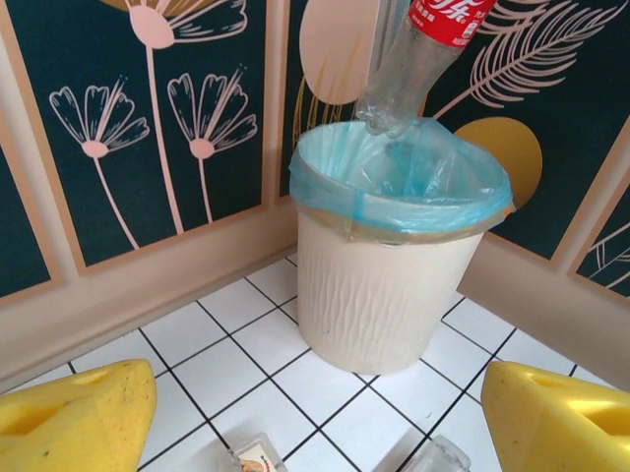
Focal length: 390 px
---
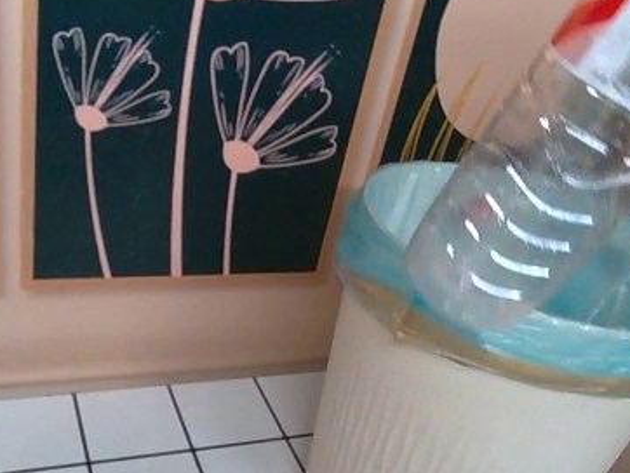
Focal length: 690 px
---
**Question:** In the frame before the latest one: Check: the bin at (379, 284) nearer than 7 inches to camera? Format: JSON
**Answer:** {"result": false}

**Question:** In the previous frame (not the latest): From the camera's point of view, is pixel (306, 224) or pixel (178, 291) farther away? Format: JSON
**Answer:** {"result": "pixel (178, 291)"}

